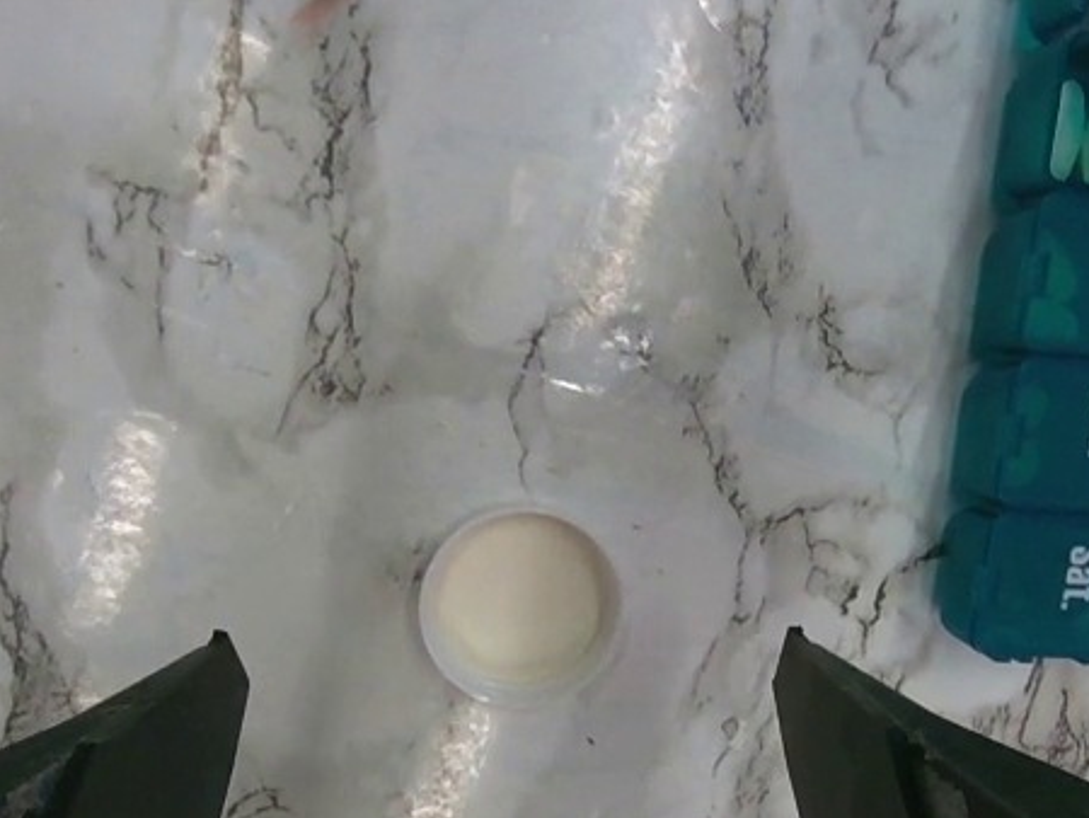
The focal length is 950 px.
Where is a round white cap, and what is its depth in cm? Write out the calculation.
Location: (519, 601)
Endpoints: (417, 607), (618, 607)
Span in the image = 618 - 417 = 201 px
Physical span ≈ 4.1 cm
Depth = focal length × physical span / span in the image = 950 × 4.1 / 201 = 19.4 cm
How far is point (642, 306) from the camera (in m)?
0.185
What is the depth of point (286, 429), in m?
0.183
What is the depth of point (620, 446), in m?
0.190
